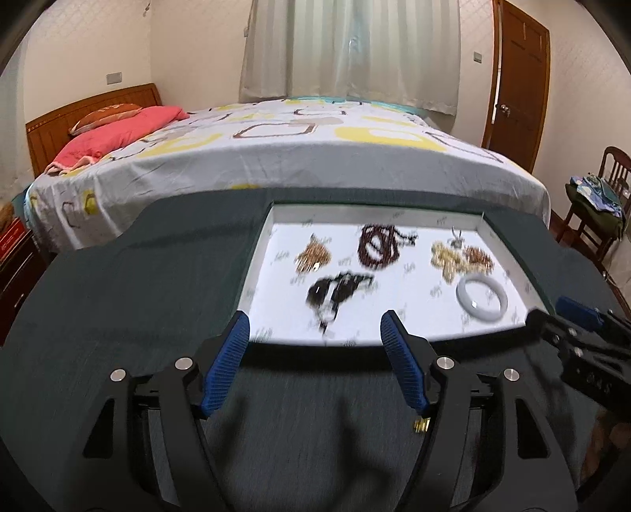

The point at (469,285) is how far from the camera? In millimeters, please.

243 mm

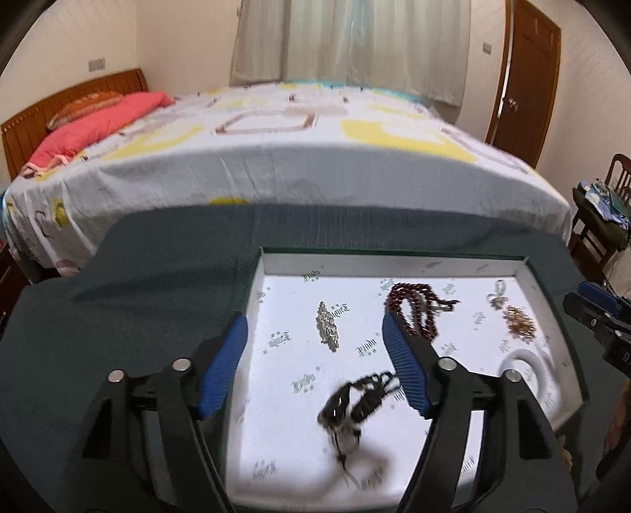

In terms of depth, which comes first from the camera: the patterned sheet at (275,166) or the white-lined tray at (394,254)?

the white-lined tray

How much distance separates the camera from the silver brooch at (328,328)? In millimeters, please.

201 mm

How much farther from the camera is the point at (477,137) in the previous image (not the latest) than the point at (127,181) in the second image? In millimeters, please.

1264 mm

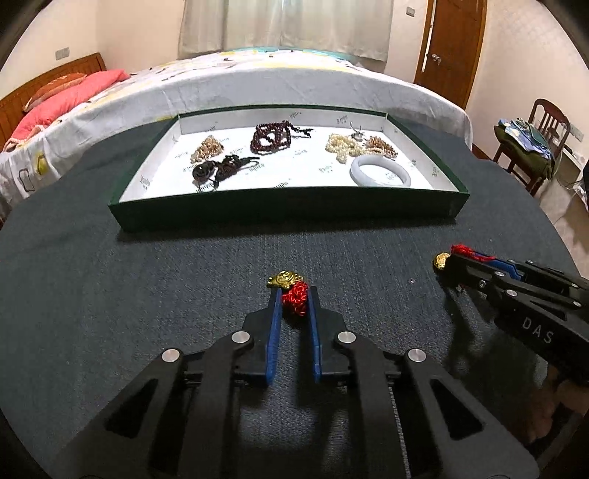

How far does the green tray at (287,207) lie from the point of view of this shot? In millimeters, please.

163 mm

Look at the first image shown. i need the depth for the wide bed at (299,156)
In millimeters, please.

464 mm

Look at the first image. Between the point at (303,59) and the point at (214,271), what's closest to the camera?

the point at (214,271)

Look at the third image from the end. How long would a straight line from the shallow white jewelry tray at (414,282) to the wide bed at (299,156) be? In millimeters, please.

341 mm

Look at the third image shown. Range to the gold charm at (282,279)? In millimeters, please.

139 mm

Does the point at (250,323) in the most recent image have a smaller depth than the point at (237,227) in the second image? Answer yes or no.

yes

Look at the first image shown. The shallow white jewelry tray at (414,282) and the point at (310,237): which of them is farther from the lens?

the point at (310,237)

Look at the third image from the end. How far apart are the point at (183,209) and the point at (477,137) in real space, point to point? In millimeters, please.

2292 mm

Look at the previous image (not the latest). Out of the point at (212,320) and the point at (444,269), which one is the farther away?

the point at (444,269)

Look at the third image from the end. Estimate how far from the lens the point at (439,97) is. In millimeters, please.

1401 mm

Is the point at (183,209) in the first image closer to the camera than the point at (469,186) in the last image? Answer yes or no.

no

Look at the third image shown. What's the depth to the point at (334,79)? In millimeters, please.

407 mm

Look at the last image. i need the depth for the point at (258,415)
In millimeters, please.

89 mm

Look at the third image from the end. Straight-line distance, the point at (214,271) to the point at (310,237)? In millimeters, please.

128 mm

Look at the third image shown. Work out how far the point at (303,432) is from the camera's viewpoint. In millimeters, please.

84 mm

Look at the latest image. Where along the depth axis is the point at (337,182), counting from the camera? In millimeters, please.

218 mm

